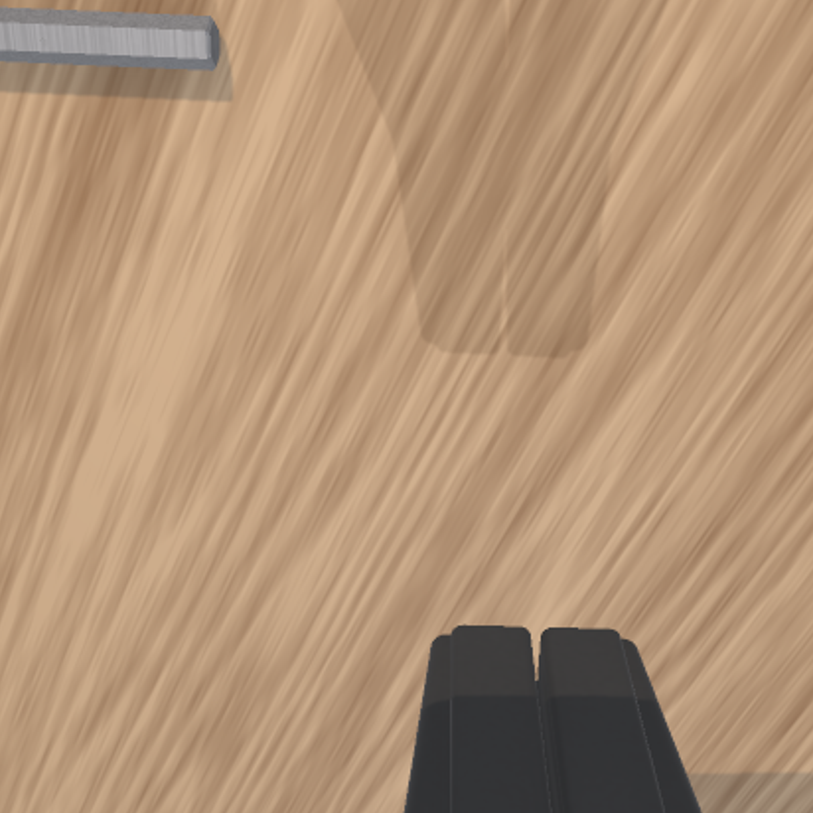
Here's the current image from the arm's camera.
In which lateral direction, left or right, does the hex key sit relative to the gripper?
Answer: left
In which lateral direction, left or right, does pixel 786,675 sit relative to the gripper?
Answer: right
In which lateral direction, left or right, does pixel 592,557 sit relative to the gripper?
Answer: right
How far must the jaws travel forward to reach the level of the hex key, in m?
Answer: around 0.033 m
